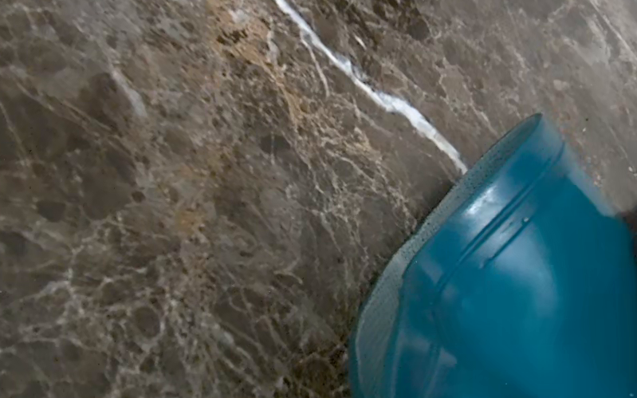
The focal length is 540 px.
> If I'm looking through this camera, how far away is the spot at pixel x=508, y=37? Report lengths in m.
0.257
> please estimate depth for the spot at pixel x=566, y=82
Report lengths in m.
0.263
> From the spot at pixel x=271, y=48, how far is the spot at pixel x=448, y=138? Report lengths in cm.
7.6
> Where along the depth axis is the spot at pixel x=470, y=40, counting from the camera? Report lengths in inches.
9.6
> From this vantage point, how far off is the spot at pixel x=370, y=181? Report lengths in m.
0.190
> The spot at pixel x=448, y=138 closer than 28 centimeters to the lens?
Yes.
